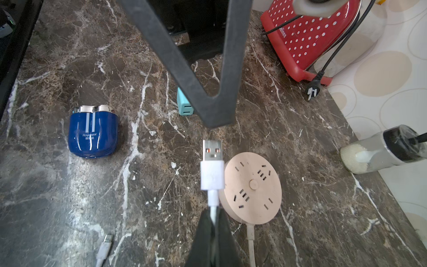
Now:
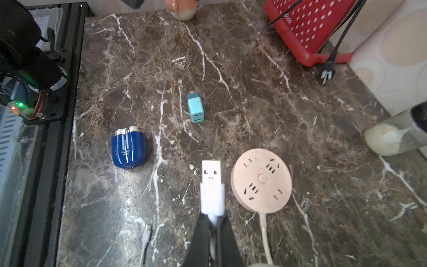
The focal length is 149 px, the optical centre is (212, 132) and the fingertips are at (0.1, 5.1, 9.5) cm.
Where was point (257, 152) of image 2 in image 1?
[249, 156]
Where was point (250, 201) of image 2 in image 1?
[240, 209]
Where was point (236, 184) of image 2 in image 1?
[226, 189]
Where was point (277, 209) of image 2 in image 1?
[267, 219]
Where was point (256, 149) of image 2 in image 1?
[248, 153]
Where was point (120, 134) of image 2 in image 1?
[85, 112]
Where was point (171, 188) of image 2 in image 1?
[145, 188]
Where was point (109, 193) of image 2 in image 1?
[56, 189]
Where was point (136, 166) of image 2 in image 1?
[101, 156]
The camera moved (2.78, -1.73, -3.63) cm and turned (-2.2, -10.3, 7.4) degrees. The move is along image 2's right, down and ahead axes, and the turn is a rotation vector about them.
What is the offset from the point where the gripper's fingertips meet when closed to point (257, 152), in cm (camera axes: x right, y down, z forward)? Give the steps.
Match in image 1: (249, 156)
Lens distortion: small
Corrected for the turn = (249, 156) rotated by (2.2, 10.3, -7.4) degrees = (281, 144)
Disparity in x = 281 - 257 = 24 px
Pixels from centre = 281 - 212 = 69 px
Depth = (focal length * move right - pixels from centre * move ahead) / disparity = (149 * 2.78 - 69 * (-3.63)) / 24 = (414.22 - (-250.47)) / 24 = 664.69 / 24 = 27.7 cm
Right of the camera ~ 8.4 cm
Down from the camera ~ 3.5 cm
From the fingertips = (right, down, depth) - fingertips = (8.4, 3.5, 27.7) - (0.1, 5.1, 9.5) = (8.3, -1.6, 18.2) cm
Would the fingertips close on that exact spot? no
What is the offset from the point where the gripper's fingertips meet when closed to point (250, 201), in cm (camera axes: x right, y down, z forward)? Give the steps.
Match in image 1: (240, 209)
Lens distortion: small
Corrected for the turn = (240, 209) rotated by (2.2, 10.3, -7.4) degrees = (278, 200)
Disparity in x = 278 - 250 = 28 px
Pixels from centre = 278 - 212 = 66 px
Depth = (focal length * move right - pixels from centre * move ahead) / disparity = (149 * 2.78 - 66 * (-3.63)) / 28 = (414.22 - (-239.58)) / 28 = 653.8 / 28 = 23.3 cm
Right of the camera ~ 5.9 cm
Down from the camera ~ 10.0 cm
From the fingertips = (right, down, depth) - fingertips = (5.9, 10.0, 23.3) - (0.1, 5.1, 9.5) = (5.8, 4.9, 13.8) cm
Would the fingertips close on that exact spot? no
